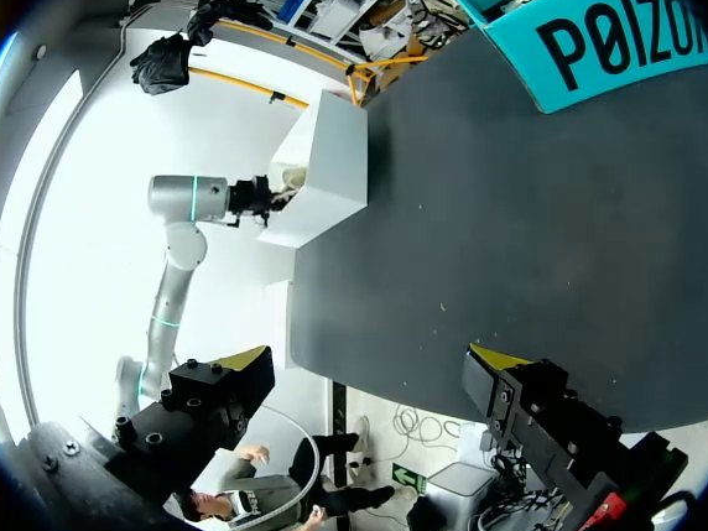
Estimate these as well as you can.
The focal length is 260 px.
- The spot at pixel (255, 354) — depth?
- 10.2 cm.
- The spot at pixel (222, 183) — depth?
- 49.2 cm.
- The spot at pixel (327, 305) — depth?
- 61.5 cm.
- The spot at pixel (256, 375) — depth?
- 9.6 cm.
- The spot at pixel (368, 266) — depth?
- 49.9 cm.
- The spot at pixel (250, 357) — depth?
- 10.0 cm.
